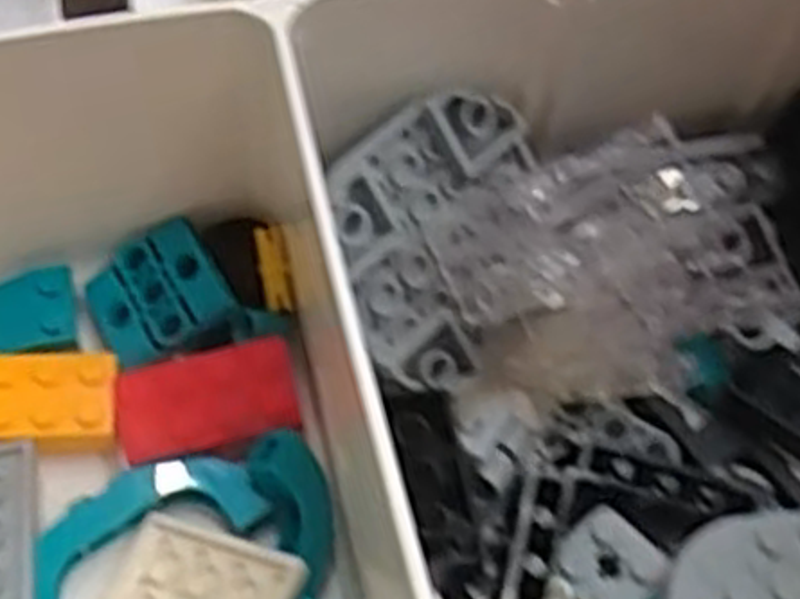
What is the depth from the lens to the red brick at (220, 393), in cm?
21.5
